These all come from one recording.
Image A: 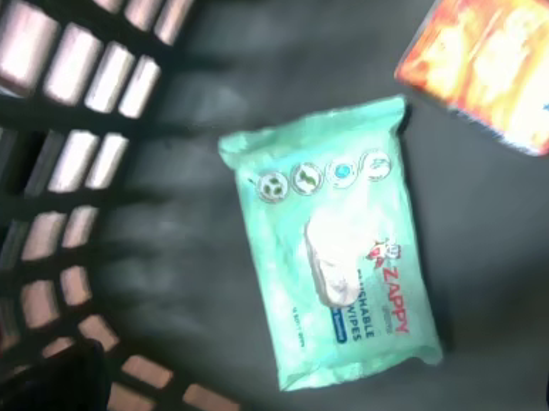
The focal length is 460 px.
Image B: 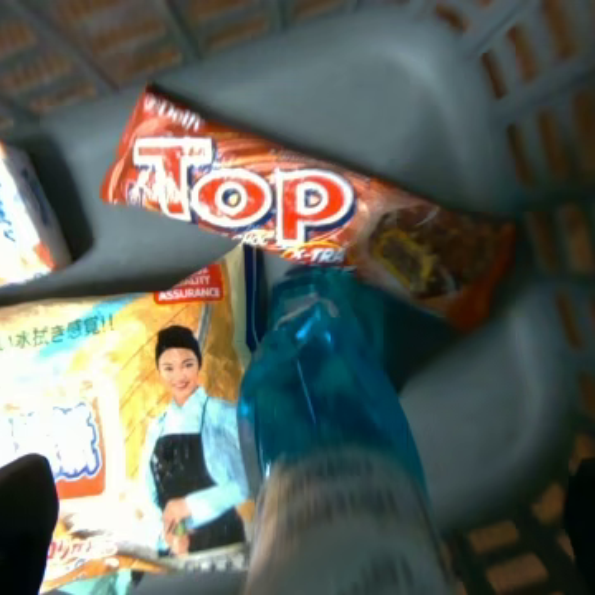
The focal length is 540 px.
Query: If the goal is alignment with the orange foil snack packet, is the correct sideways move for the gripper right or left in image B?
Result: Left
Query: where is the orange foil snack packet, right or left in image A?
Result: Right
